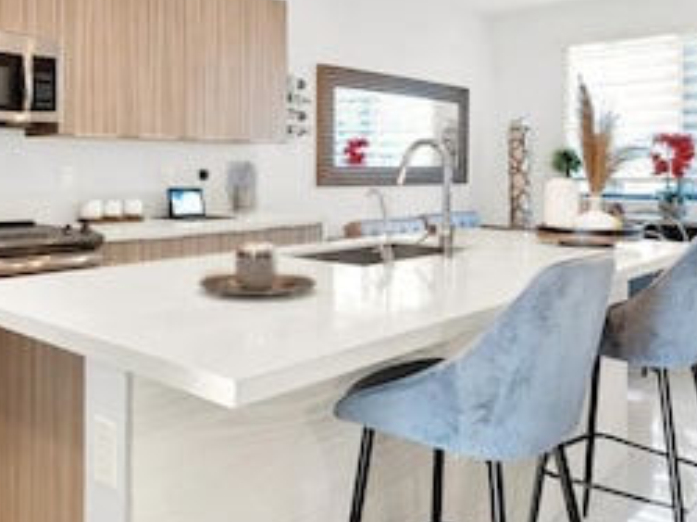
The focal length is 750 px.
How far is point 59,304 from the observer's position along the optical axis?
4.75ft

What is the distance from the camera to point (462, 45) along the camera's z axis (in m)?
6.62

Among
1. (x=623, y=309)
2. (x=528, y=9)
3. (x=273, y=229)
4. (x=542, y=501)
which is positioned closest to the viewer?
(x=623, y=309)

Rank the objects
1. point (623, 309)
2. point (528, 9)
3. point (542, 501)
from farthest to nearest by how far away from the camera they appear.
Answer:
point (528, 9) > point (542, 501) > point (623, 309)

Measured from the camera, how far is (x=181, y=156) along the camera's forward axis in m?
4.29

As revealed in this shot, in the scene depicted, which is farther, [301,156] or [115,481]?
[301,156]

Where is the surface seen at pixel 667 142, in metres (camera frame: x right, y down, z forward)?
(2.28, -0.89, 5.68)

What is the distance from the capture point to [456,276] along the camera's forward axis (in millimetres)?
1972

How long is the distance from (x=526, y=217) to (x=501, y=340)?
5511 mm

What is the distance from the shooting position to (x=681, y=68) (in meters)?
6.03

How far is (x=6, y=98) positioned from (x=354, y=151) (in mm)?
2806

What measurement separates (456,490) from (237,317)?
1.03m

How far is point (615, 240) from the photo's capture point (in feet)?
9.12

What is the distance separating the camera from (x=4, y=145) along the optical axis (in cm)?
345

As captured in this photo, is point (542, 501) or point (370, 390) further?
point (542, 501)

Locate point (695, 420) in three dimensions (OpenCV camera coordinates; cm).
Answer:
(156, 70, 376)

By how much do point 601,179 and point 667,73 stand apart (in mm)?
3872

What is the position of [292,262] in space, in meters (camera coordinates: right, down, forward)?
(-0.17, -0.01, 2.19)

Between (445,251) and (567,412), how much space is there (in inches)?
36.7

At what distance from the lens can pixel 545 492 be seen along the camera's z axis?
2.68 metres

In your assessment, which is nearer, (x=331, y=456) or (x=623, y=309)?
(x=331, y=456)

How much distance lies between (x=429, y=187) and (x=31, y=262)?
3.97 metres

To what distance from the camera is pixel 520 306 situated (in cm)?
136
